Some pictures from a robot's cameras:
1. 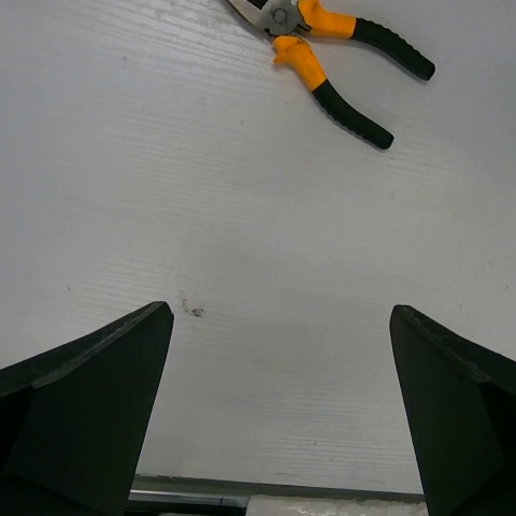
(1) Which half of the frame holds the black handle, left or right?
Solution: Right.
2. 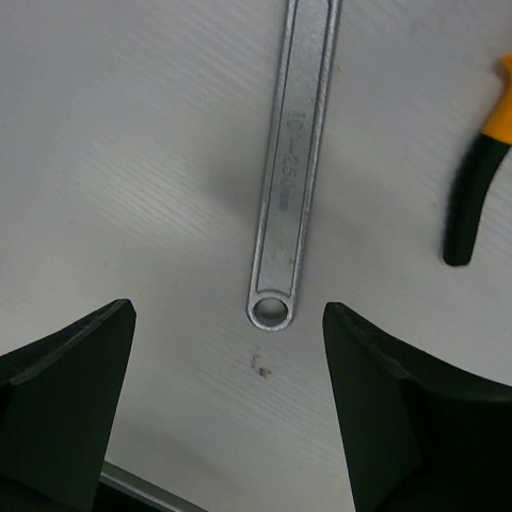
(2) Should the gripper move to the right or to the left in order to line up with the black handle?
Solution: Right.
